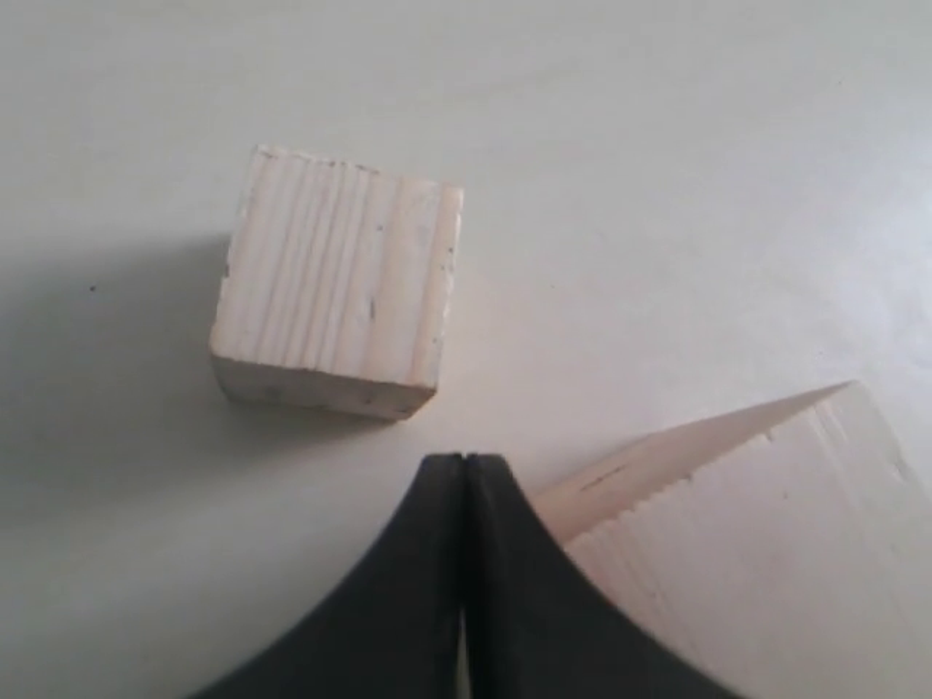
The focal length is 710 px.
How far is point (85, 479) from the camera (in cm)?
17.8
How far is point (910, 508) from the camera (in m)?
0.136
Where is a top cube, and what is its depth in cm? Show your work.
Location: (338, 283)
Opposite edges: (228, 268), (448, 304)
Apparent size = √((448 − 228)² + (304 − 268)²) = 223 px
True size ≈ 4.7 cm
Distance = focal length × true size ÷ apparent size = 710 × 4.7 ÷ 223 = 15.0 cm
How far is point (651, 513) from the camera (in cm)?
12.3
